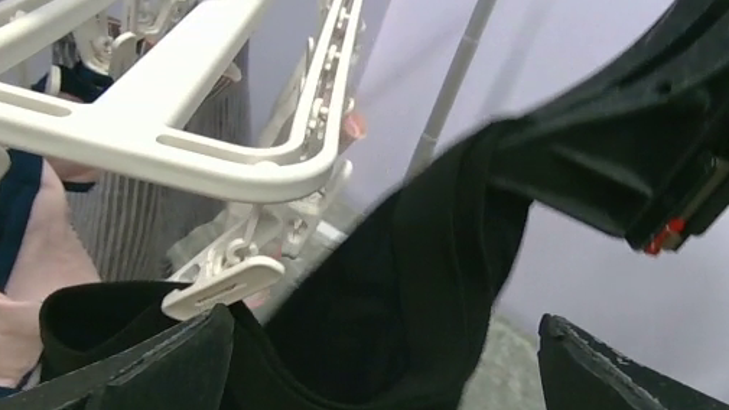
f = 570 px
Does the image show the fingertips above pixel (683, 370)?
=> Yes
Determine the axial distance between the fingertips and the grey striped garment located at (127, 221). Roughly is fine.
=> 8 inches
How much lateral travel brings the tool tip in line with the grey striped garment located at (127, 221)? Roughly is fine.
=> 8 inches to the left
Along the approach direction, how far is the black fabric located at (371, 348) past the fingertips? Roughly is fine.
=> 2 inches
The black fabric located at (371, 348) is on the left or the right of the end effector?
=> Left
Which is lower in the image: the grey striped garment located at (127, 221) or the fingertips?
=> The fingertips
